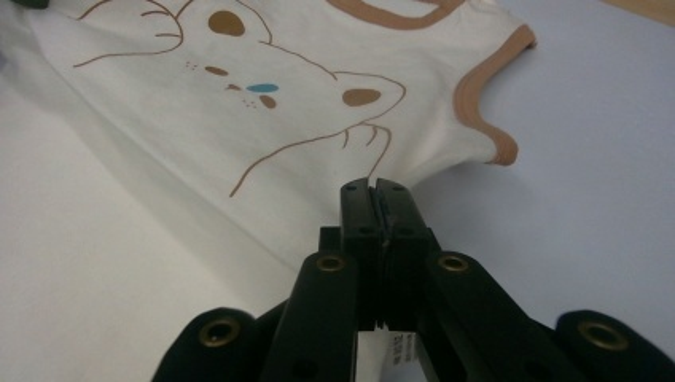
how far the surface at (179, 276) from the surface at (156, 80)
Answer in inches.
4.2
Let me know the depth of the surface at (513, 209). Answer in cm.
16.3
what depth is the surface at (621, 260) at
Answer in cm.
14.9
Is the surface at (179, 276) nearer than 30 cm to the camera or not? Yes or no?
yes
